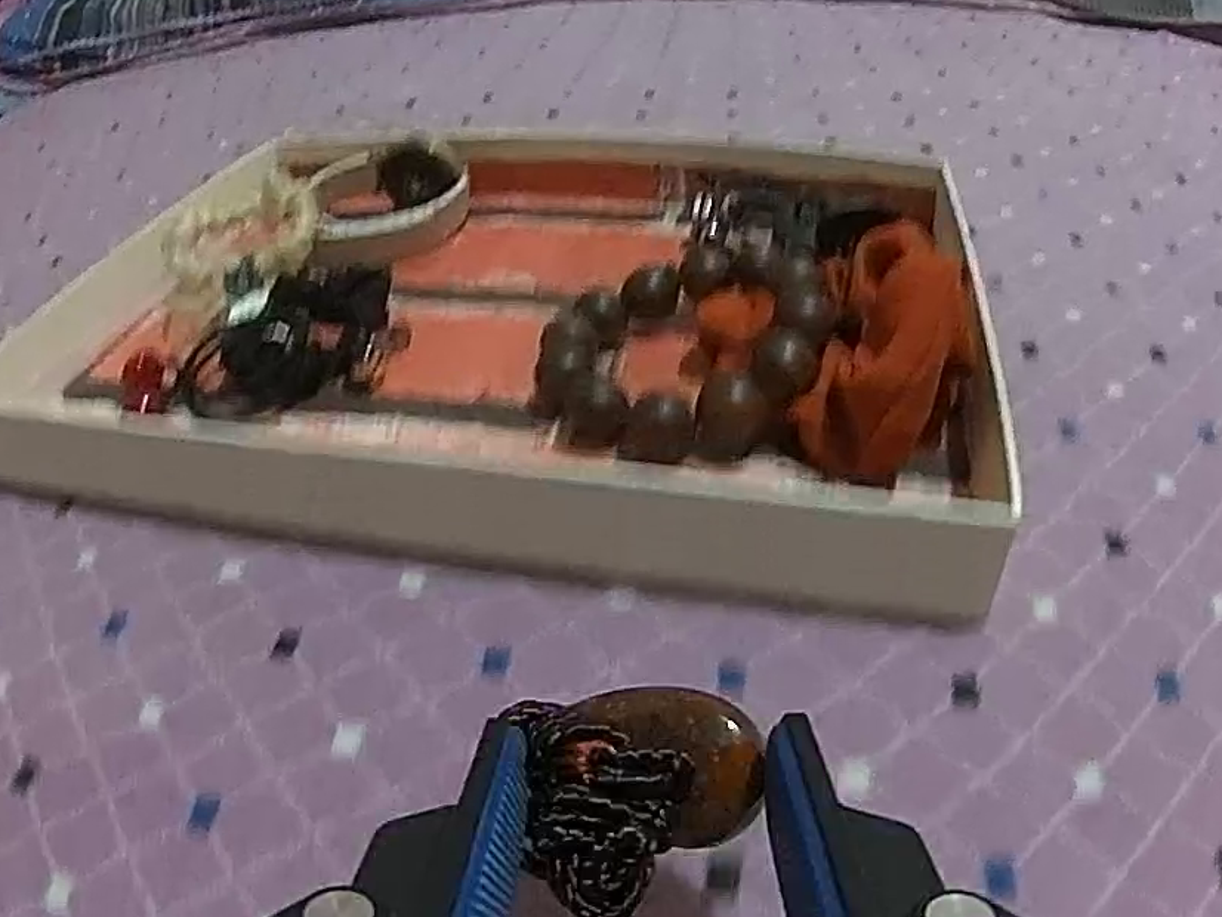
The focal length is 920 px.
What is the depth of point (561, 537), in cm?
21.6
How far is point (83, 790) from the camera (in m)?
0.173
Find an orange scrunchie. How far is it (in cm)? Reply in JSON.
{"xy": [878, 395], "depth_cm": 22.7}
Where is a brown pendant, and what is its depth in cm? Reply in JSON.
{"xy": [697, 723], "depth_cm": 12.7}
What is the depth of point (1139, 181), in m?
0.432
